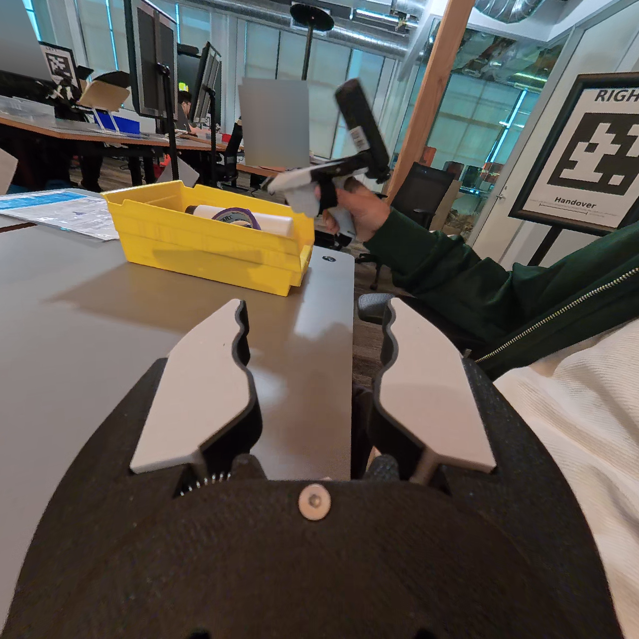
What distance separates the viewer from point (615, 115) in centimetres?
59.2

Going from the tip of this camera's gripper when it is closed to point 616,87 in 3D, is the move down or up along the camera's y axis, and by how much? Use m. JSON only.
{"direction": "up", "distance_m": 0.494}

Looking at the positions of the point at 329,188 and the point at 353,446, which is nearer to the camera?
the point at 353,446

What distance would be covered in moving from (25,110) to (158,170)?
73.78 inches

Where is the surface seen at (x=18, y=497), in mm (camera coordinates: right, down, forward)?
(-185, 109, 164)

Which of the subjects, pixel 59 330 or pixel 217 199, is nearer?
pixel 59 330

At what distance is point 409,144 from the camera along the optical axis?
2450 mm

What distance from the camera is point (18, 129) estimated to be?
5.638ft

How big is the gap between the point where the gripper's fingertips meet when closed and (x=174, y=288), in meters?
0.335

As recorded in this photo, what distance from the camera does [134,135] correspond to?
245.0 centimetres

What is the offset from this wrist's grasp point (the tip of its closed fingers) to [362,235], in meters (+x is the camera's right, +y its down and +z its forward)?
(0.068, -0.121, 0.270)

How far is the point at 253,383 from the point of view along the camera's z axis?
0.080m

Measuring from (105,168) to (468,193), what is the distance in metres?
5.628

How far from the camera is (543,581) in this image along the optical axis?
4.3 cm

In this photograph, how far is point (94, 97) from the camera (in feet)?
6.372

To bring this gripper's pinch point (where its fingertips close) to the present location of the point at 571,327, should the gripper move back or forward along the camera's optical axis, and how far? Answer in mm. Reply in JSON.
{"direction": "forward", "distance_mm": 136}

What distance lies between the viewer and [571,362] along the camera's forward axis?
0.248 meters

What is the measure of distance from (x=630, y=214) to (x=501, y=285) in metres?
0.535

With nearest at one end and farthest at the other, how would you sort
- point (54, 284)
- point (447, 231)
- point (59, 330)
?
point (59, 330) → point (54, 284) → point (447, 231)

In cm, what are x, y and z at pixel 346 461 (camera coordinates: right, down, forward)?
(2.3, 12.0, 22.7)

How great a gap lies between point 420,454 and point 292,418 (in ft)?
0.673

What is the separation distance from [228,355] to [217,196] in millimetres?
563

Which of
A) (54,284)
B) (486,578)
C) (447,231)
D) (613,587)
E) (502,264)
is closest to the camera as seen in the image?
(486,578)

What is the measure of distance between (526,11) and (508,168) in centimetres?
135.7

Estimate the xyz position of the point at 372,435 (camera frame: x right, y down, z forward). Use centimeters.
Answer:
(1.6, 3.4, 7.9)

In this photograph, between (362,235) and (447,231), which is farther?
(447,231)

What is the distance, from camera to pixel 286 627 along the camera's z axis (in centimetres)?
3.7
